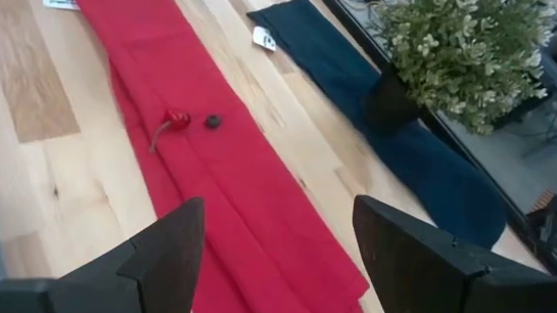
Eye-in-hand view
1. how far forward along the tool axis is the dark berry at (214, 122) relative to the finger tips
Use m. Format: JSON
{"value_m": 0.233}
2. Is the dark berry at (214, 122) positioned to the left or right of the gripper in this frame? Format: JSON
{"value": "left"}
